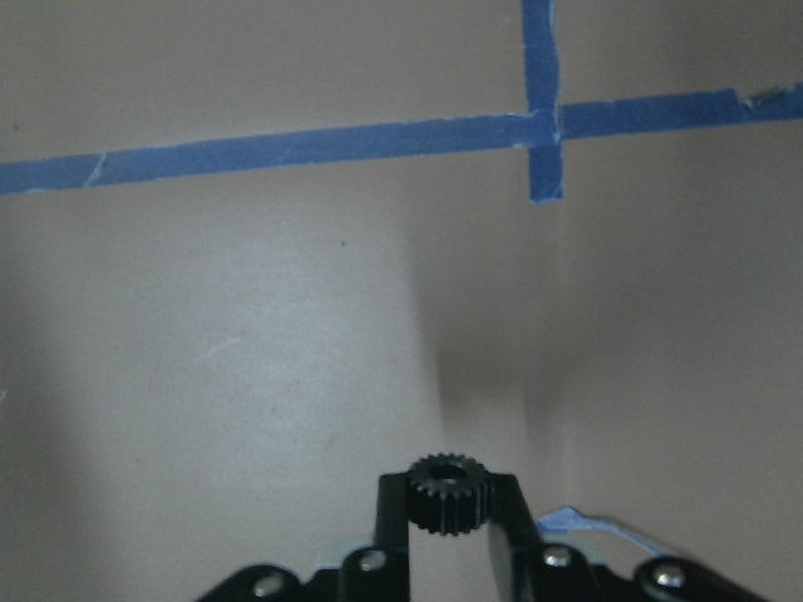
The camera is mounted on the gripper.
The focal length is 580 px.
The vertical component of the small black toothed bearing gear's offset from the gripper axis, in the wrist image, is 0.5 in up.
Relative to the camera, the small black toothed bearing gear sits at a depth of 5.9 in.
